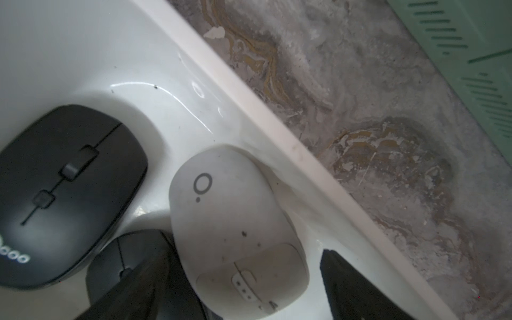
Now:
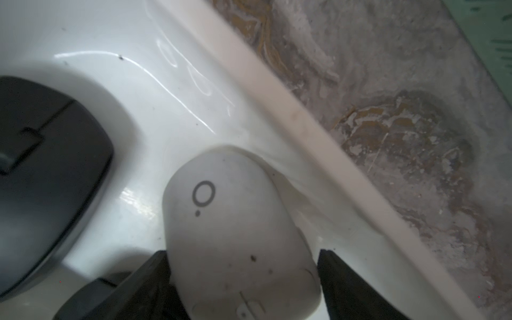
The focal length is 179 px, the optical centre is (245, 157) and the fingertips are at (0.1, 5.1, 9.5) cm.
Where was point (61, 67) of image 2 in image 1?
[108, 95]
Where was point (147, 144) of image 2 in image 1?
[172, 157]
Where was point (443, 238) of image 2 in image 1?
[428, 247]
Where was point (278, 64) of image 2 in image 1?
[282, 95]
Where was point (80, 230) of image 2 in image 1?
[116, 227]
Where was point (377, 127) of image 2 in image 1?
[366, 147]
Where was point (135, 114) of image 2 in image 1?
[164, 132]
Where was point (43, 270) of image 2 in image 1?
[86, 261]
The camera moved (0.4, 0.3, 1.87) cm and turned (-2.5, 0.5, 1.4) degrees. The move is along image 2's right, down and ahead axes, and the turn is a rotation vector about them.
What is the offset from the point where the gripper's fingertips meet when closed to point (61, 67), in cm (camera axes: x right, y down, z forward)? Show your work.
In image 1: (108, 95)
Lens distortion: small
Corrected for the turn = (108, 95) rotated by (2.5, -0.5, -1.4) degrees = (102, 89)
Parallax in x = 102 - 61 = 41 px
Pixels from centre = 102 - 245 = -143 px
Depth = (focal length × move right - pixels from centre × move ahead) / parallax = (179 × 0.4 - (-143) × 1.87) / 41 = (71.6 - (-267.41)) / 41 = 339.01 / 41 = 8.3 cm
Right of the camera ≈ -8.5 cm
Down from the camera ≈ -3.9 cm
From the fingertips = (right, down, depth) - fingertips = (-8.5, -3.9, 8.3) - (0.1, 5.1, 9.5) = (-8.6, -9.0, -1.2) cm
Between the fingers? no
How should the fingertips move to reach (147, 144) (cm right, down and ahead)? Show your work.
In image 1: (172, 157)
Lens distortion: small
Corrected for the turn = (172, 157) rotated by (2.5, -0.5, -1.4) degrees = (170, 151)
Parallax in x = 170 - 147 = 23 px
Pixels from centre = 170 - 245 = -75 px
Depth = (focal length × move right - pixels from centre × move ahead) / parallax = (179 × 0.4 - (-75) × 1.87) / 23 = (71.6 - (-140.25)) / 23 = 211.85 / 23 = 9.2 cm
Right of the camera = (x - centre x) × depth / focal length = (147 - 245) × 9.2 / 179 = -5.0 cm
Down from the camera = (y - centre y) × depth / focal length = (144 - 157) × 9.2 / 179 = -0.7 cm
From the fingertips = (right, down, depth) - fingertips = (-5.0, -0.7, 9.2) - (0.1, 5.1, 9.5) = (-5.1, -5.8, -0.3) cm
Between the fingers? no
